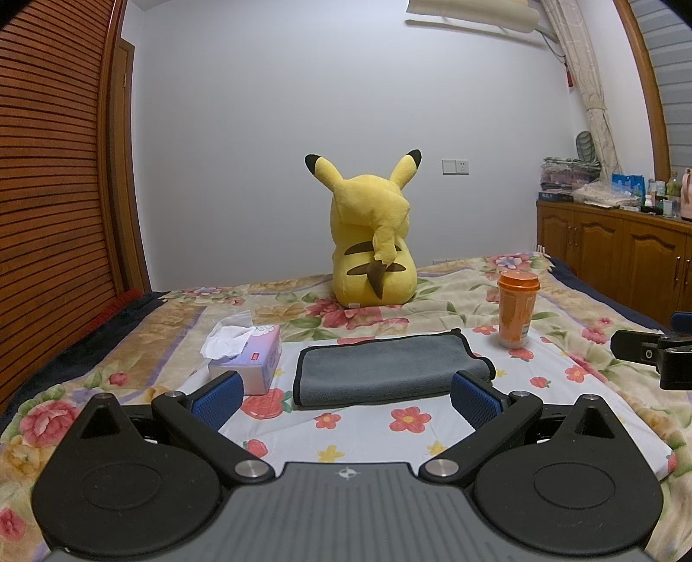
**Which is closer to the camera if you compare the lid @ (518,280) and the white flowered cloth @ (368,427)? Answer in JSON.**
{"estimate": "white flowered cloth"}

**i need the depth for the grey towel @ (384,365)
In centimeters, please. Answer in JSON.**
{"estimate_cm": 53.1}

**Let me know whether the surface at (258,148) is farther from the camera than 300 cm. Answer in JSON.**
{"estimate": false}

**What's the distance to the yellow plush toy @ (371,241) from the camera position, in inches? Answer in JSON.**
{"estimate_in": 33.8}

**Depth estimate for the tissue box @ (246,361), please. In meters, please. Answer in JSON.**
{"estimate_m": 0.475}

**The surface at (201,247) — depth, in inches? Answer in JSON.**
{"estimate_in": 72.2}

